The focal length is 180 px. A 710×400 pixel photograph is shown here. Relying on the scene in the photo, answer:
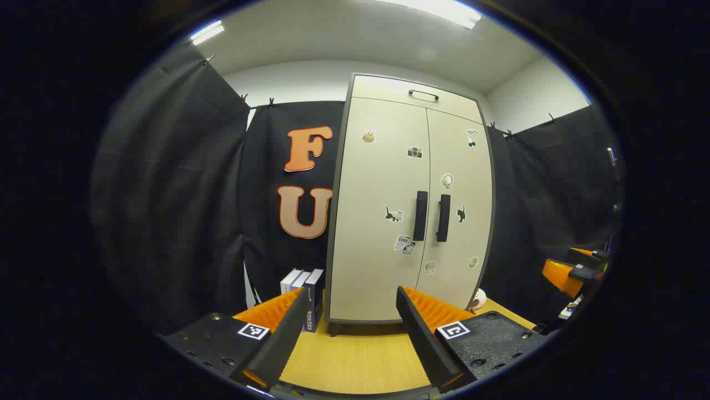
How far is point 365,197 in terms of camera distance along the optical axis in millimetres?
480

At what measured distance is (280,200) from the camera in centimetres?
97.9

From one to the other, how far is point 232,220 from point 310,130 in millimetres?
781

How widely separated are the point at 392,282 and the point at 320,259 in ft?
1.985

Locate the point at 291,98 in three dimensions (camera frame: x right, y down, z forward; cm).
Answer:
(-46.8, -88.3, 105.4)

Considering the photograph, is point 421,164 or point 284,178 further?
point 284,178

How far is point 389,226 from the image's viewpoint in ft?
1.565

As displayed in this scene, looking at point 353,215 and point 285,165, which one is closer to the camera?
point 353,215

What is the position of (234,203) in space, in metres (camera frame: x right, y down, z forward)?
(-0.702, 0.006, 0.871)

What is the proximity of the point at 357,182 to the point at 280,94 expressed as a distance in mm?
1214

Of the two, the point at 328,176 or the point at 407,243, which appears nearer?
the point at 407,243

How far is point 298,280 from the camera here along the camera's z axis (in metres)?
0.538

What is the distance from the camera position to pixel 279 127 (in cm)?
100.3

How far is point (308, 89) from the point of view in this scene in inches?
42.06

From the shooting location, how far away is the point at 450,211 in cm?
47.9

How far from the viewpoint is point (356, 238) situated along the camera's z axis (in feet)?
1.555

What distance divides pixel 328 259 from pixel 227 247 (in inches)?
29.61
